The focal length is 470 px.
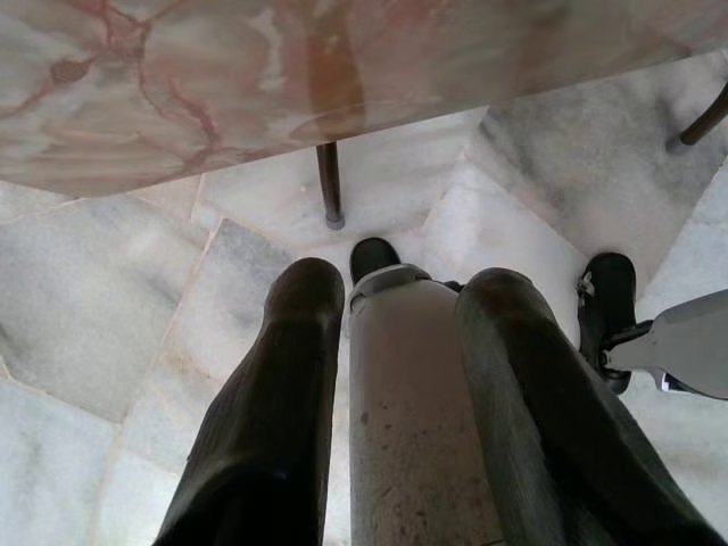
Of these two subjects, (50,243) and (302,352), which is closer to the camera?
(302,352)

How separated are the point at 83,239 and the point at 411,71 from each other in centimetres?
56.1

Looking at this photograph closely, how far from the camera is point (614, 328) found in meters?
0.548

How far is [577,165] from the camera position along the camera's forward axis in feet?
2.034

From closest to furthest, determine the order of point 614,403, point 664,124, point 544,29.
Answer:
point 614,403 < point 544,29 < point 664,124

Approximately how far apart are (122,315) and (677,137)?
0.799 metres

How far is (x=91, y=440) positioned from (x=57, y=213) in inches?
12.87

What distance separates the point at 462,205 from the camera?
24.66 inches

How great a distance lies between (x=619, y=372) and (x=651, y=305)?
0.163m

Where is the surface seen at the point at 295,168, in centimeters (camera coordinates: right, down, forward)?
(-9.3, -14.2, 62.2)

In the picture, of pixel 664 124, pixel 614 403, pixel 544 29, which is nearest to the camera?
pixel 614 403

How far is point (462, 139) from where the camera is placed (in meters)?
0.619

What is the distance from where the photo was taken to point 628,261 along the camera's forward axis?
1.996 ft

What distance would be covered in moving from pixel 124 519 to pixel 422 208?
620 millimetres

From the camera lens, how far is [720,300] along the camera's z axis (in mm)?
377

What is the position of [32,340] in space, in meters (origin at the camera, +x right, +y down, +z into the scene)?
(-0.470, 0.094, 0.652)

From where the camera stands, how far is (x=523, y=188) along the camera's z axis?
62.4 centimetres

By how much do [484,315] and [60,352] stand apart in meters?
0.731

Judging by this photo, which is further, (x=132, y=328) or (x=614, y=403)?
(x=132, y=328)

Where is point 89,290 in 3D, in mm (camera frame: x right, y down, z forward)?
(-385, 23, 644)

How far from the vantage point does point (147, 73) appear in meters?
0.207

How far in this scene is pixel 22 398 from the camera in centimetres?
65.9

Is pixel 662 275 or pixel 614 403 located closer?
pixel 614 403
